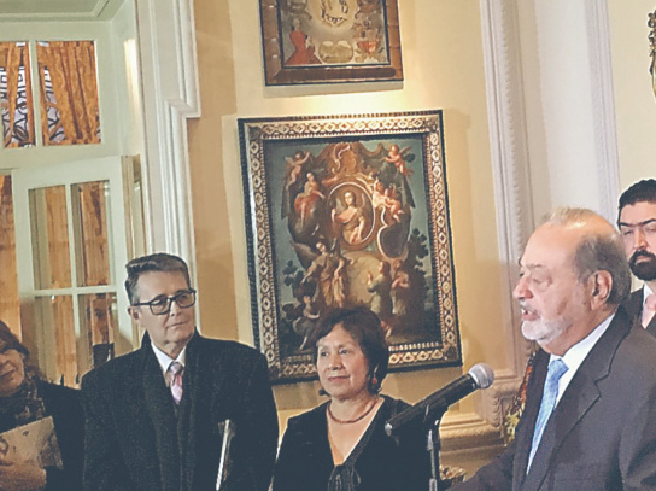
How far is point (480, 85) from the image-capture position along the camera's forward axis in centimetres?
502

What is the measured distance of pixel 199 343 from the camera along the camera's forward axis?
404 centimetres

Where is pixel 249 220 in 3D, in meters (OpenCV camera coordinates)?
(-0.31, -0.10, 4.74)

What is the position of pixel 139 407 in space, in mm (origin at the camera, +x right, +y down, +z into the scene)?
(-603, 516, 3949)

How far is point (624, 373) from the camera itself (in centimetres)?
251

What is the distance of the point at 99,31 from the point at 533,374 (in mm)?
2880

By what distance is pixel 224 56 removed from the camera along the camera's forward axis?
476cm

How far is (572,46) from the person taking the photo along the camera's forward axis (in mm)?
4861

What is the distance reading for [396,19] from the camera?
4901 millimetres

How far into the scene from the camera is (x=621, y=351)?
255 centimetres

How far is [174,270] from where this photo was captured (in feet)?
13.2

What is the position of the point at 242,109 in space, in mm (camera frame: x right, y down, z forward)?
(-332, -534, 4774)

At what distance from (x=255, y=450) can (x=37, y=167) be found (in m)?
1.67

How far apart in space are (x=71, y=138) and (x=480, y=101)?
5.69ft

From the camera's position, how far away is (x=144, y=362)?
158 inches

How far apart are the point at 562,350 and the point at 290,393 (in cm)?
226

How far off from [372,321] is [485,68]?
64.4 inches

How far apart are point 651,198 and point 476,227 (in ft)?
4.47
